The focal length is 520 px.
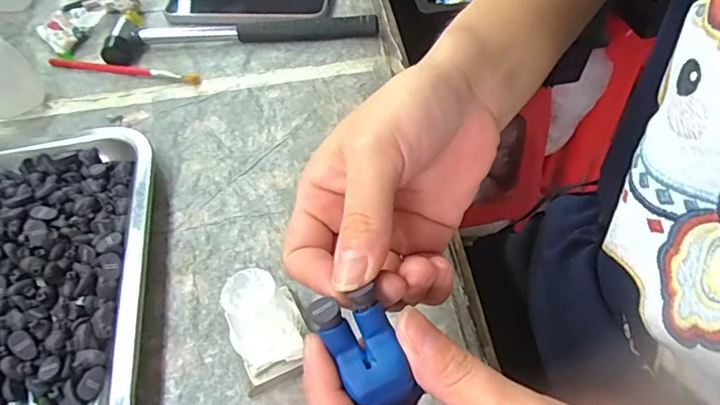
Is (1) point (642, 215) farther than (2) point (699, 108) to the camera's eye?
Yes

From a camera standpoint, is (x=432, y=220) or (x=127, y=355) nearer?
(x=432, y=220)

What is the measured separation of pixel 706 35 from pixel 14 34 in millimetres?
600

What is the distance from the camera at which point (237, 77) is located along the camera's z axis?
0.458 m

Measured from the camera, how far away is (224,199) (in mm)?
367

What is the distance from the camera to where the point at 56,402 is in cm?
27.2

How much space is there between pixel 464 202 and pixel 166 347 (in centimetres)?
18.8

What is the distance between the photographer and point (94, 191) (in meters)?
0.368

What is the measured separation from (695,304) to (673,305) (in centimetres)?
1.2

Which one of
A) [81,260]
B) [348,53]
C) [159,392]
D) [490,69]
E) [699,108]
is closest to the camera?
[699,108]

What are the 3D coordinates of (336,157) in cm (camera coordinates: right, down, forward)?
(-0.9, -1.8, 21.1)

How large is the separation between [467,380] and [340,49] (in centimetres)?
36.6

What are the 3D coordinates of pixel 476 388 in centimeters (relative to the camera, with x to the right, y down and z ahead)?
(3.7, 5.9, 16.6)

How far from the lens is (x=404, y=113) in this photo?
196 millimetres

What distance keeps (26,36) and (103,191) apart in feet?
0.909

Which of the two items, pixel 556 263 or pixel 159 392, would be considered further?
pixel 556 263

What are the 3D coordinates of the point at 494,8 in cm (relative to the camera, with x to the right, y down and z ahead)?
(6.5, -9.3, 25.1)

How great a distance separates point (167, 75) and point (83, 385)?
27.9 cm

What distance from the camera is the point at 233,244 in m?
0.341

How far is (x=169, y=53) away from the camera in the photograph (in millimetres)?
488

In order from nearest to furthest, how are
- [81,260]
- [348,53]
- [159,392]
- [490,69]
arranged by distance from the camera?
1. [490,69]
2. [159,392]
3. [81,260]
4. [348,53]

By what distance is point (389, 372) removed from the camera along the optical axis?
170 mm

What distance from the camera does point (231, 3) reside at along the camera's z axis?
512mm
